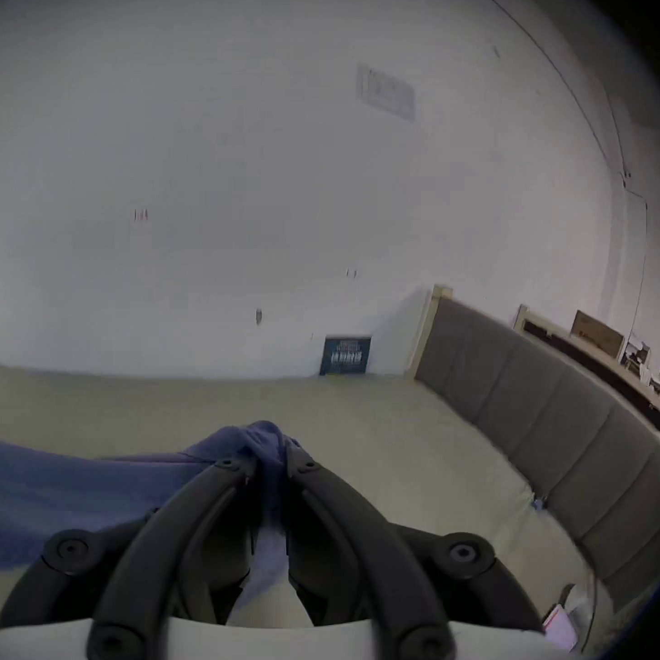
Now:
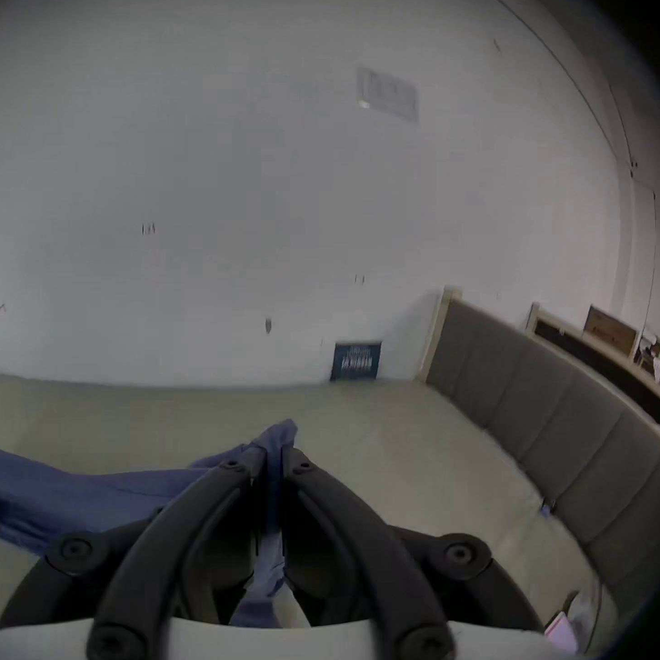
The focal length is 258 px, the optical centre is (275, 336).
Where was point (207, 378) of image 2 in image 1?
[196, 371]
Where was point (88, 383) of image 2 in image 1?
[75, 375]
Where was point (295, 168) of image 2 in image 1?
[290, 161]
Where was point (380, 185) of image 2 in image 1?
[374, 181]
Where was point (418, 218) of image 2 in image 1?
[410, 216]
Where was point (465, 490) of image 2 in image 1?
[457, 484]
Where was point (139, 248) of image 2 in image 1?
[130, 237]
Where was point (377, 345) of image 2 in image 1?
[366, 340]
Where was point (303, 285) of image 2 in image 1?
[294, 278]
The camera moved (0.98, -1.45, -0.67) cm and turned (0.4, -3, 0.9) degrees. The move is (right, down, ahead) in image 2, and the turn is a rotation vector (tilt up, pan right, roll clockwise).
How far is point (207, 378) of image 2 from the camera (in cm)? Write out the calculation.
Same point in image 1: (196, 371)
Lens distortion: small
Without the rotation = (196, 371) rotated by (-0.4, 3, -0.9) degrees = (211, 373)
Shift in y = 373 − 378 = -5 px, too small to triangulate
Estimated depth ≈ 77.6 cm
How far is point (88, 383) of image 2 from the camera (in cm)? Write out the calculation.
Same point in image 1: (75, 375)
Lens distortion: too large to triangulate
Estimated depth ≈ 69.8 cm
